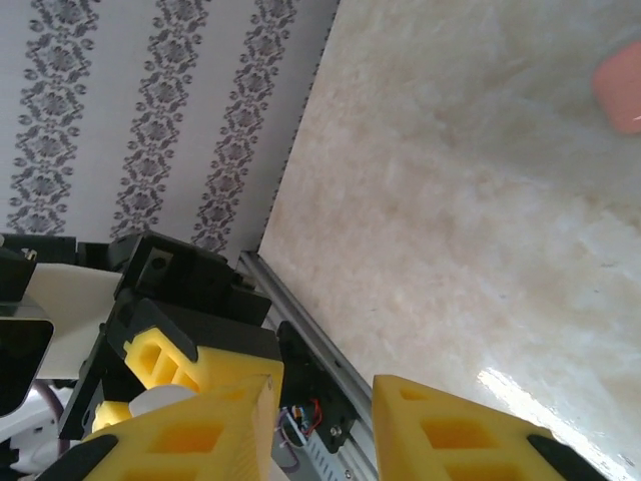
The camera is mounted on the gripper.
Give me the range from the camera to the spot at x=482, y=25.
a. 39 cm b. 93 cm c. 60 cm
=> a
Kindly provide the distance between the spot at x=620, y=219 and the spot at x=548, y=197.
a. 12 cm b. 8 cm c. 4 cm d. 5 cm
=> d
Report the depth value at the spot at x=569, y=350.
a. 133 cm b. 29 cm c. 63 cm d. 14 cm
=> b
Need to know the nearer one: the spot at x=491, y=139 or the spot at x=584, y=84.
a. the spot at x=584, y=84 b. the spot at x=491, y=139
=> a
